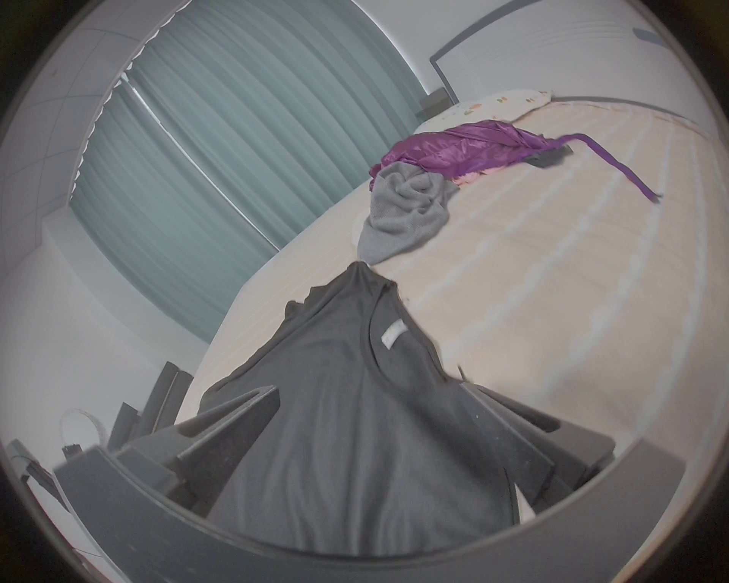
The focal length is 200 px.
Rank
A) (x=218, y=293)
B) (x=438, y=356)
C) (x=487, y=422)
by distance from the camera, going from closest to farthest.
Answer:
(x=487, y=422) < (x=438, y=356) < (x=218, y=293)

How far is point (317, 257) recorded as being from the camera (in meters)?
0.58

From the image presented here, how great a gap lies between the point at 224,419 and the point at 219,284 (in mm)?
2115

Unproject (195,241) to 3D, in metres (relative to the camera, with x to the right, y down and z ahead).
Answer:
(-1.498, -0.437, 1.384)

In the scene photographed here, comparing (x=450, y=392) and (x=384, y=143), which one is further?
(x=384, y=143)

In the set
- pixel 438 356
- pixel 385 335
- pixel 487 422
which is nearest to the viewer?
pixel 487 422

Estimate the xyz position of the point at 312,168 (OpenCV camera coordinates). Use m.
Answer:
(-0.378, -0.890, 1.260)

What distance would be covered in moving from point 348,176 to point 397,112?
25.26 inches

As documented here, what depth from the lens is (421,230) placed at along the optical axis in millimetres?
286

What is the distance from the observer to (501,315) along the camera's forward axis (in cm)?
15.8

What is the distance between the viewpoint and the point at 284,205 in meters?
1.37

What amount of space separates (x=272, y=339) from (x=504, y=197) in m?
0.49

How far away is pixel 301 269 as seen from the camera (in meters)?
0.61

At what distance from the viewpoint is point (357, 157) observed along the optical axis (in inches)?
50.27

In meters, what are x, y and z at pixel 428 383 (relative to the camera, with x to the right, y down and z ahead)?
(0.056, 0.080, 0.157)

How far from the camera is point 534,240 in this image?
17.7cm

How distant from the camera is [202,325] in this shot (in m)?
1.88

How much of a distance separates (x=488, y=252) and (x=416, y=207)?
13.9 cm

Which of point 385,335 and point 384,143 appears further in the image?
point 384,143

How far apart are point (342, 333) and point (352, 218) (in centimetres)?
49.4

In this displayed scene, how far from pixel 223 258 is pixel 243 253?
0.718 ft

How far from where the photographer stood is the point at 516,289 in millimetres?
163

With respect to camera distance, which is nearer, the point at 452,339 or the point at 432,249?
the point at 452,339
